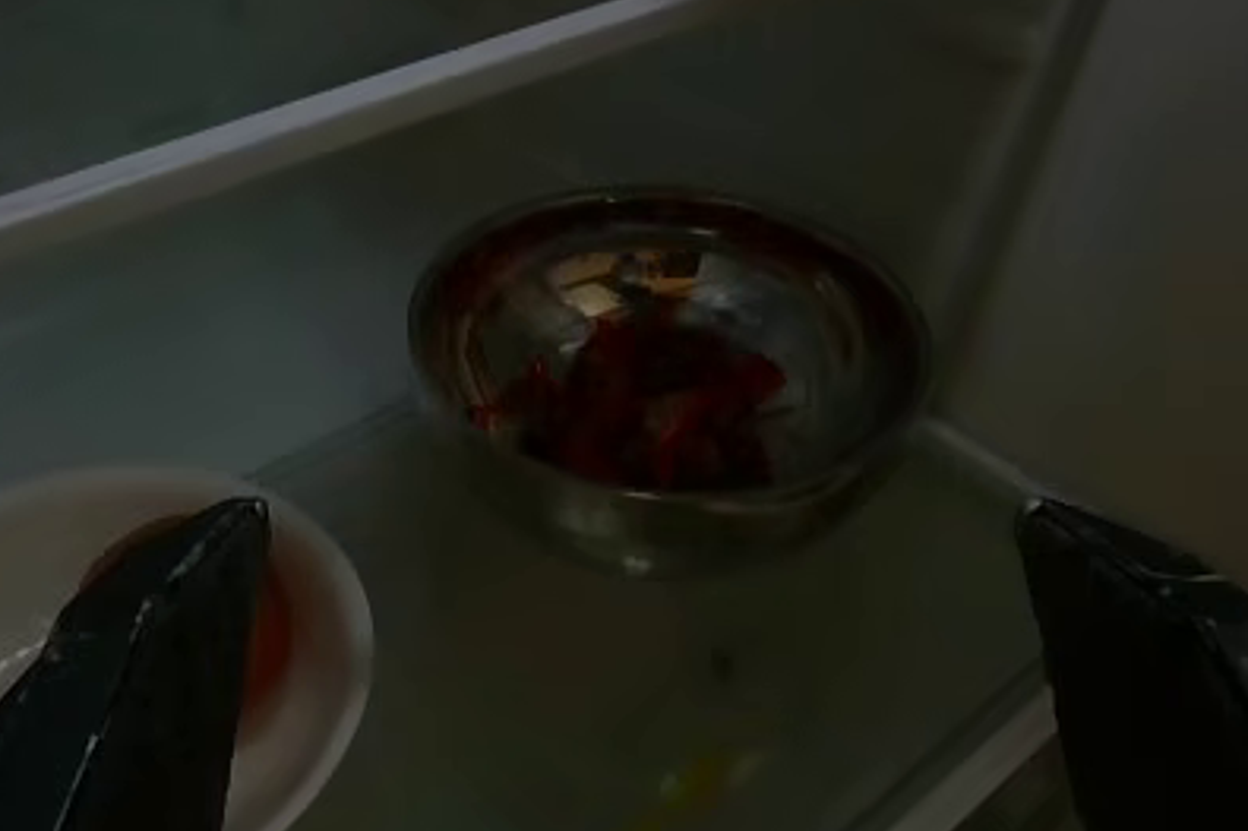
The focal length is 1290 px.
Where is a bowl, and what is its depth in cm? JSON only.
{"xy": [519, 292], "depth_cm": 48.8}
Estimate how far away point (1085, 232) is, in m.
0.45
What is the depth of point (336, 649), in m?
0.38
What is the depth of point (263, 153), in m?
0.24
